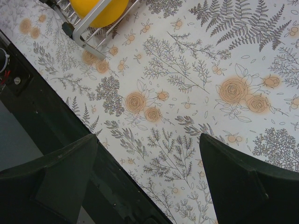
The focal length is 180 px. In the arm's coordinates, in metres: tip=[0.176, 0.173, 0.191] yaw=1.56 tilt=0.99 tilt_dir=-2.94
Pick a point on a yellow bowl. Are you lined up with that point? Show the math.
Yellow bowl: at (109, 16)
Spot straight below the gripper: (181, 133)
Error right in the image ≈ -0.104 m
Error up in the image ≈ 0.192 m
Image right, in the arm's axes = (cos(yaw), sin(yaw)) = (cos(1.56), sin(1.56)) = (0.011, 1.000)
Image up, in the arm's axes = (-sin(yaw), cos(yaw)) = (-1.000, 0.011)
Move = error right × image right + error up × image up = -0.104 × (0.011, 1.000) + 0.192 × (-1.000, 0.011) = (-0.193, -0.102) m
New position = tip + move = (0.176, 0.173) + (-0.193, -0.102) = (-0.017, 0.071) m
Length of the move = √((-0.193)² + (-0.102)²) = 0.218 m
Lined up (within 0.02 m)? 0.218 ≥ 0.02, so no
